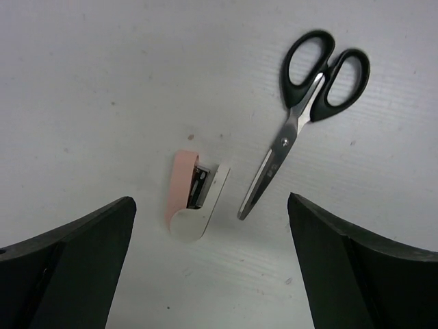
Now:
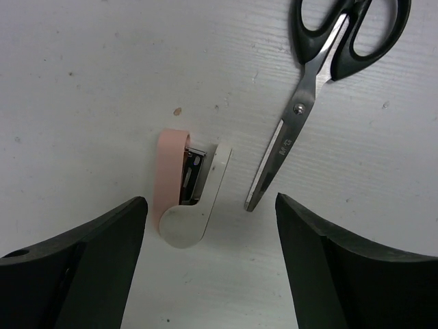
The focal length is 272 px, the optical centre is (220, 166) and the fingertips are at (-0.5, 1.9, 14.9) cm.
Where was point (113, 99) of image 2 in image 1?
[142, 125]
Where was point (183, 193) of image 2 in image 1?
[190, 200]
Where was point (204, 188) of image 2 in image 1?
[207, 197]
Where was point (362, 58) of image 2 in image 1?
[334, 106]
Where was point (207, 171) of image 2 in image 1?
[209, 184]
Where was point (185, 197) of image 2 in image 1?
[192, 203]
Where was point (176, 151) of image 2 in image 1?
[187, 167]
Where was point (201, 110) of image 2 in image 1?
[209, 137]
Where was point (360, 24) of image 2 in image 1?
[332, 82]
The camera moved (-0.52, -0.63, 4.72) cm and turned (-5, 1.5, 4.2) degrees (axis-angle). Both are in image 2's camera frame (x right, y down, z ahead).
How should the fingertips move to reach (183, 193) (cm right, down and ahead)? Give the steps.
In image 1: (190, 200)
Lens distortion: small
Without the rotation = (190, 200) rotated by (5, -1.5, -4.2) degrees = (185, 179)
Disparity in y = 179 − 193 = -14 px
Pixels from centre = 179 − 166 = 13 px
Depth = (focal length × move down − pixels from centre × move ahead) ÷ disparity = (272 × (-0.63) − 13 × 4.72) ÷ (-14) = (-171.36 − 61.36) ÷ (-14) = -232.72 ÷ (-14) = 16.6 cm
Right of the camera = (x − centre x) × depth ÷ focal length = (183 − 220) × 16.6 ÷ 272 = -2.3 cm
Down from the camera = (y − centre y) × depth ÷ focal length = (193 − 166) × 16.6 ÷ 272 = 1.6 cm
Offset = (right, down, depth) − fingertips = (-2.3, 1.6, 16.6) − (-0.5, 1.9, 14.9) = (-1.8, -0.3, 1.7) cm
Between the fingers? maybe
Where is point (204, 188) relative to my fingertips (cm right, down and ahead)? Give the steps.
In image 1: (207, 197)
Lens distortion: small
Without the rotation = (207, 197) rotated by (5, -1.5, -4.2) degrees = (201, 174)
Disparity in y = 174 − 188 = -14 px
Pixels from centre = 174 − 166 = 8 px
Depth = (focal length × move down − pixels from centre × move ahead) ÷ disparity = (272 × (-0.63) − 8 × 4.72) ÷ (-14) = (-171.36 − 37.76) ÷ (-14) = -209.12 ÷ (-14) = 14.9 cm
Right of the camera = (x − centre x) × depth ÷ focal length = (204 − 220) × 14.9 ÷ 272 = -0.9 cm
Down from the camera = (y − centre y) × depth ÷ focal length = (188 − 166) × 14.9 ÷ 272 = 1.2 cm
Offset = (right, down, depth) − fingertips = (-0.9, 1.2, 14.9) − (-0.5, 1.9, 14.9) = (-0.4, -0.7, 0.0) cm
Between the fingers? maybe
